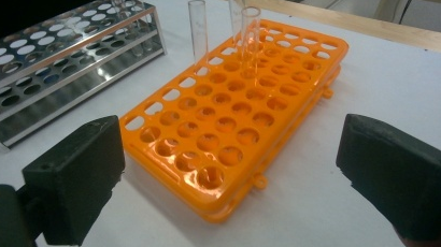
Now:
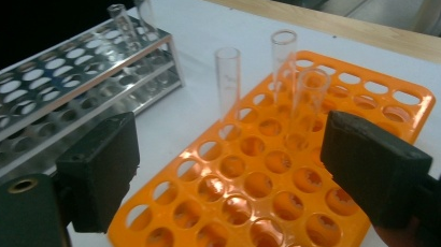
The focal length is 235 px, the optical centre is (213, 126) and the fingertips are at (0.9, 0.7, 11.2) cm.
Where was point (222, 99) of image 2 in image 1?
[195, 47]
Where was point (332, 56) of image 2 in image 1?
[281, 22]
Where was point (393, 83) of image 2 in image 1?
[321, 38]
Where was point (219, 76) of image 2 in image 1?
[192, 24]
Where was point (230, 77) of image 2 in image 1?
[200, 24]
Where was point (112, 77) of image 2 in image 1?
[104, 41]
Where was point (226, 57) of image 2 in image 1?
[196, 4]
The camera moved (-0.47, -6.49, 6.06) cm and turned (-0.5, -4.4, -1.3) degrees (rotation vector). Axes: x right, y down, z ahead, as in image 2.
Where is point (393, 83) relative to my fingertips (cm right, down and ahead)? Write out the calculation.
Match in image 1: (321, 38)
Lens distortion: small
Without the rotation = (321, 38) rotated by (0.5, 4.4, 1.3) degrees = (346, 35)
Disparity in y = 35 - 83 = -48 px
Pixels from centre = 35 - 126 = -91 px
Depth = (focal length * move down - pixels from centre * move ahead) / disparity = (235 * (-6.49) - (-91) * 6.06) / (-48) = (-1525.15 - (-551.46)) / (-48) = -973.69 / (-48) = 20.3 cm
Right of the camera: about 15.7 cm
Down from the camera: about -3.8 cm
From the fingertips = (right, down, depth) - fingertips = (15.7, -3.8, 20.3) - (0.9, 0.7, 11.2) = (14.8, -4.5, 9.1) cm
If I closed now, would that point be between the fingertips? no
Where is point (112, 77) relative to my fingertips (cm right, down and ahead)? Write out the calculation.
Match in image 1: (104, 41)
Lens distortion: small
Without the rotation = (104, 41) rotated by (0.5, 4.4, 1.3) degrees = (127, 39)
Disparity in y = 39 - 77 = -38 px
Pixels from centre = 39 - 126 = -87 px
Depth = (focal length * move down - pixels from centre * move ahead) / disparity = (235 * (-6.49) - (-87) * 6.06) / (-38) = (-1525.15 - (-527.22)) / (-38) = -997.93 / (-38) = 26.3 cm
Right of the camera = (x - centre x) * depth / focal length = (112 - 213) * 26.3 / 235 = -11.3 cm
Down from the camera = (y - centre y) * depth / focal length = (77 - 126) * 26.3 / 235 = -5.5 cm
From the fingertips = (right, down, depth) - fingertips = (-11.3, -5.5, 26.3) - (0.9, 0.7, 11.2) = (-12.2, -6.2, 15.1) cm
If I closed now, would that point be between the fingertips? no
